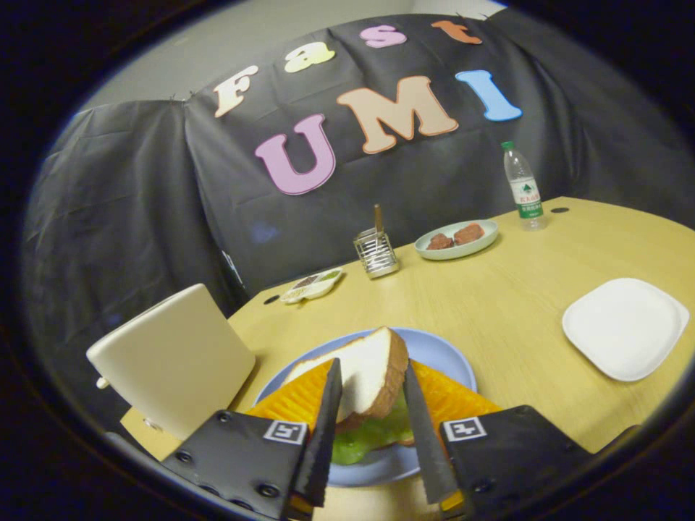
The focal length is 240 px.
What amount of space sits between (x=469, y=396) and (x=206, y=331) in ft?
1.019

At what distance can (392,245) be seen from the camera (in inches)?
32.62

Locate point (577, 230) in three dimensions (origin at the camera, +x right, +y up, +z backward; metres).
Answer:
(0.472, 0.082, -0.315)

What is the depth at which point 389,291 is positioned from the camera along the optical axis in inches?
16.71

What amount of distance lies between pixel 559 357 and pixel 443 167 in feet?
2.467

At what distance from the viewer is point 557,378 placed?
0.349 feet

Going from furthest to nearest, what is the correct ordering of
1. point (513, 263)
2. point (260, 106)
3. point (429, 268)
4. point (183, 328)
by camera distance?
point (260, 106) → point (429, 268) → point (513, 263) → point (183, 328)

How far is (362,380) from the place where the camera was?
12.1 cm

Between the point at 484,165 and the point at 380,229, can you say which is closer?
the point at 380,229

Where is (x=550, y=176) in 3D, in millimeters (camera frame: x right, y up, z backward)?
(729, 373, -579)

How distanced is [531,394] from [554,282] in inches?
7.75

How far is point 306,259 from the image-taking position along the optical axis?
0.917 metres

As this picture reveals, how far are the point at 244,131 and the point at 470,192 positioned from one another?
948 millimetres

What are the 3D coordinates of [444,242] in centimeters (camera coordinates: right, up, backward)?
(23.0, 5.3, -53.3)

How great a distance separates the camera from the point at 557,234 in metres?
0.344

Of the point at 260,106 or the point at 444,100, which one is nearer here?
the point at 444,100

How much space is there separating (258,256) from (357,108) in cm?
77.2

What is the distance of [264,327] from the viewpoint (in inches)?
19.38

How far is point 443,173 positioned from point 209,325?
801 mm

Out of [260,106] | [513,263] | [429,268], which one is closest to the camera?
[513,263]

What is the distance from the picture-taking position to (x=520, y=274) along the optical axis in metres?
0.285

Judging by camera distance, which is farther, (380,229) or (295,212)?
(295,212)

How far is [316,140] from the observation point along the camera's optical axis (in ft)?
2.521
